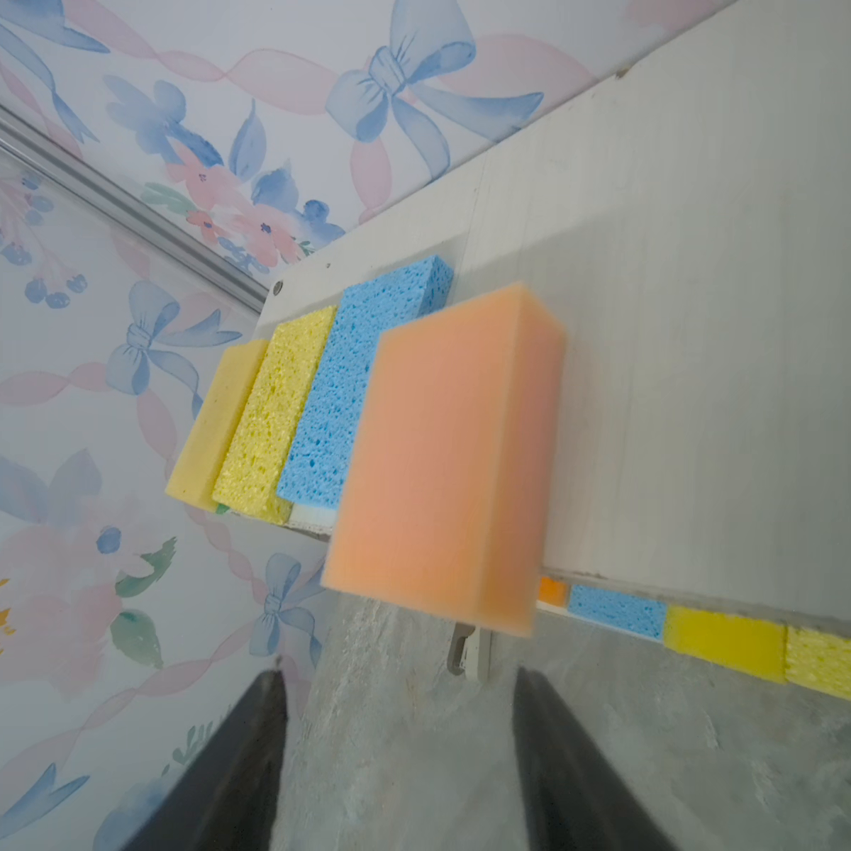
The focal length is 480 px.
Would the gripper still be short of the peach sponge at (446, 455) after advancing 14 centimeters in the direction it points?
no
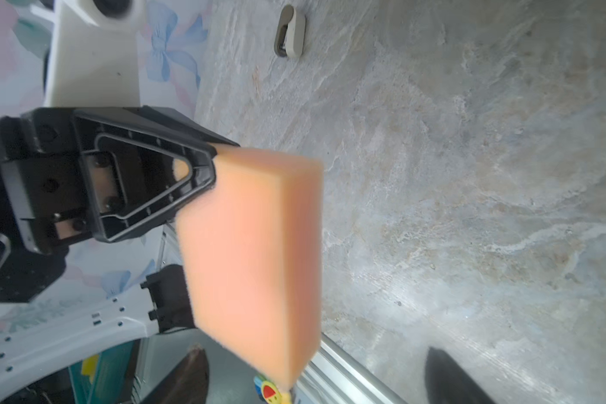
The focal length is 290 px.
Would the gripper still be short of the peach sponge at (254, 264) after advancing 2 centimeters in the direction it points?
yes
